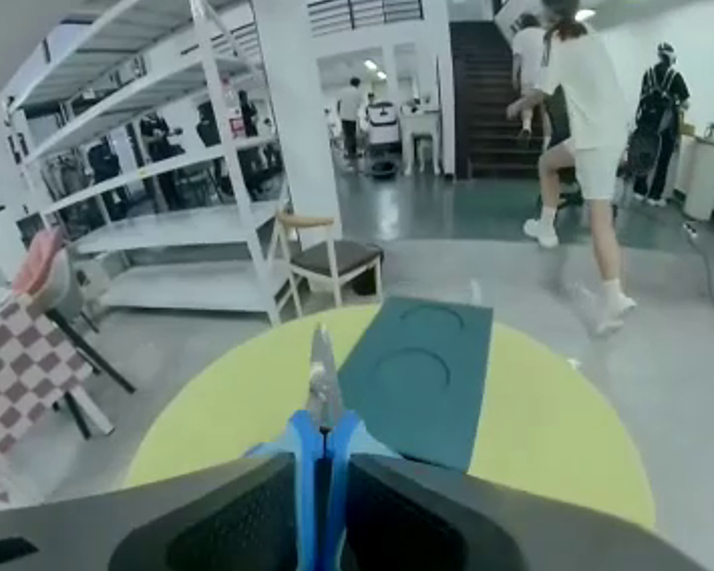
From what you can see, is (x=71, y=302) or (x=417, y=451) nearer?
(x=417, y=451)

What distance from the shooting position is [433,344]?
0.34 meters

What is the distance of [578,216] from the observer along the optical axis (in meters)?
1.97

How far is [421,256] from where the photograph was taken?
179.1cm

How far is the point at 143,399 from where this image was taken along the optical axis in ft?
4.04

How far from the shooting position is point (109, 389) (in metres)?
1.28

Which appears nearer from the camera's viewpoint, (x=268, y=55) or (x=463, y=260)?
(x=268, y=55)

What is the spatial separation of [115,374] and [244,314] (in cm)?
81.6

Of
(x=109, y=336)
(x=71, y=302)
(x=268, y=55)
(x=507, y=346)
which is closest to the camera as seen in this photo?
(x=507, y=346)

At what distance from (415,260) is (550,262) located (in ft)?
2.65

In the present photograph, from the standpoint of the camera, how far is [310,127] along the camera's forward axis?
1520mm

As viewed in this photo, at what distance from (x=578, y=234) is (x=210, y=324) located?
2.40 m

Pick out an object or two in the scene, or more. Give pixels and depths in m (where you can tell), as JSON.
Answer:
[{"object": "lid", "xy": [415, 376], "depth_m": 0.303}, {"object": "scissors", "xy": [314, 477]}, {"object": "wooden chair", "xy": [330, 262]}]

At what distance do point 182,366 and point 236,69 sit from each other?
1.60 meters

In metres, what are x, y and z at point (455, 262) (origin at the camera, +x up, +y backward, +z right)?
(0.140, -1.767, 0.587)

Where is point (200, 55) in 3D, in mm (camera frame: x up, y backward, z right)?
(931, -952, -603)

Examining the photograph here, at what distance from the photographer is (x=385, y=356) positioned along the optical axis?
1.093 ft

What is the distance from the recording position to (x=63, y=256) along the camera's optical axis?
1.02m
